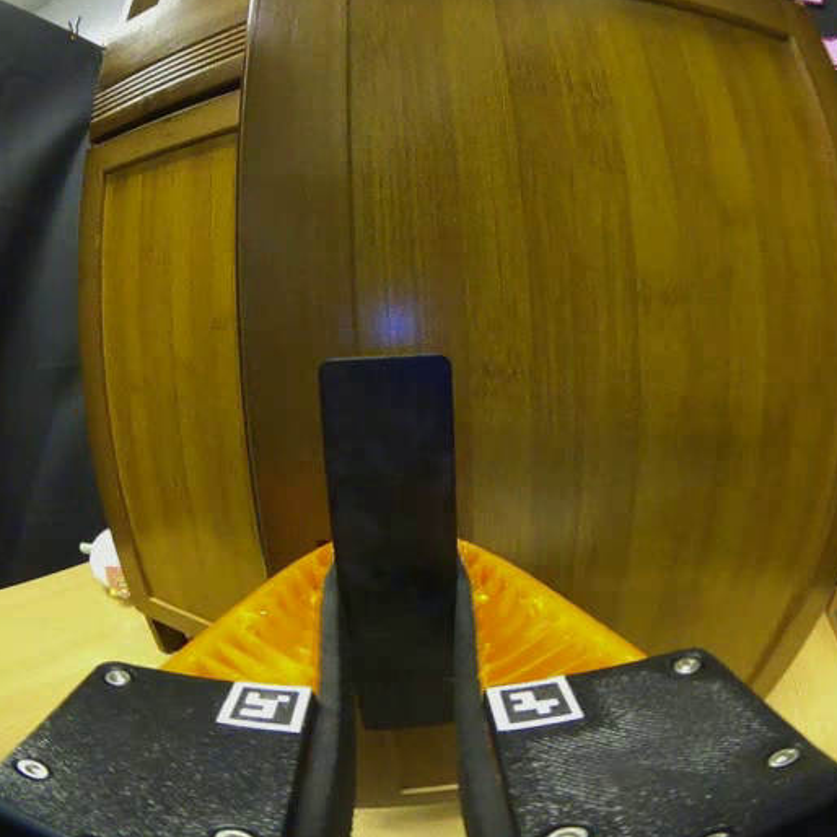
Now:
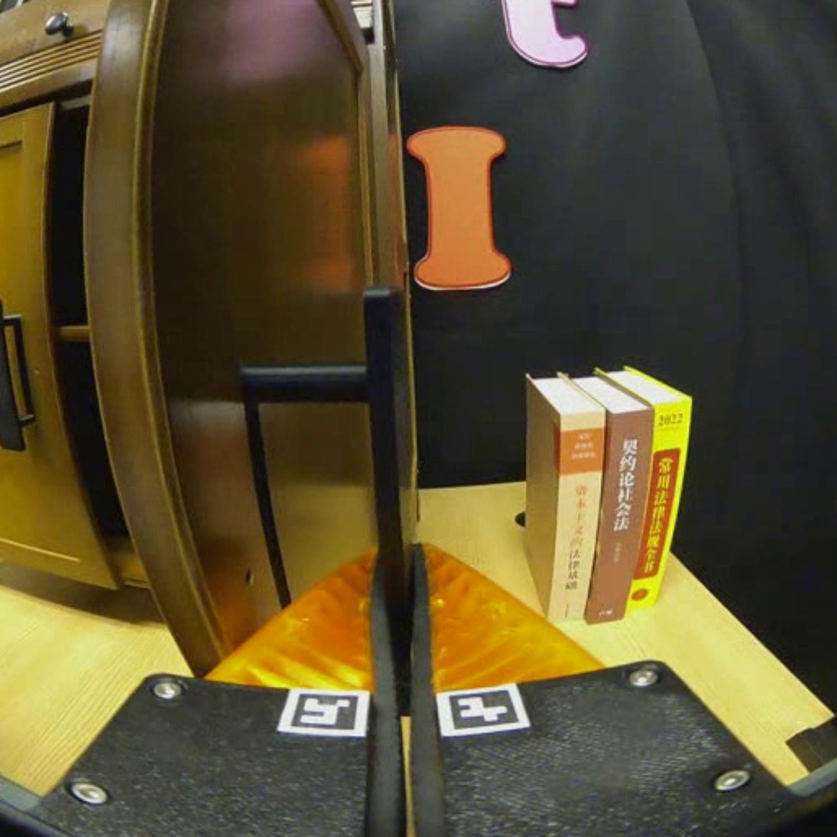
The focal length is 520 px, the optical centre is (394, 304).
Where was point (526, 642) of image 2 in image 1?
on the gripper
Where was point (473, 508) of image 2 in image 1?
hidden
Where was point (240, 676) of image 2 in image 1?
on the gripper
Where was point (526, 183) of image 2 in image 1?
hidden
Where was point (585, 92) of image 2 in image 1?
out of view
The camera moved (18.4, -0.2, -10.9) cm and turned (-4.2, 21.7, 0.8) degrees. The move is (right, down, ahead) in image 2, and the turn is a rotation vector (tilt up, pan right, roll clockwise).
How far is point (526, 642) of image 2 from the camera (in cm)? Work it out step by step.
Same point in image 1: it moves with the camera, so can't triangulate
Estimated depth ≈ 7.8 cm
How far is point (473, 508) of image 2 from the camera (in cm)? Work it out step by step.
Same point in image 1: hidden, so can't triangulate
Estimated depth ≈ 81.8 cm
